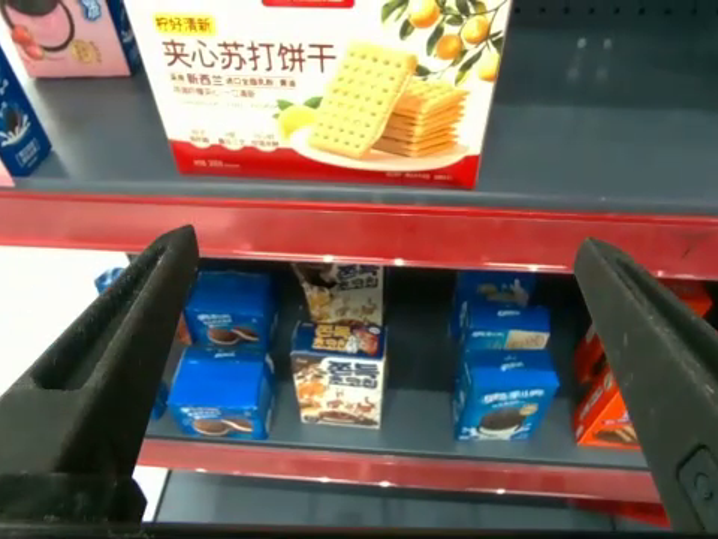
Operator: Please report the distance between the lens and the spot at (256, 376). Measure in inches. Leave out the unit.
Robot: 24.0
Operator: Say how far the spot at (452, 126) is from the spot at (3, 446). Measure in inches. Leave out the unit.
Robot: 11.1
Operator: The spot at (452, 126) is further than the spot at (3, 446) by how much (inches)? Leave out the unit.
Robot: 9.2
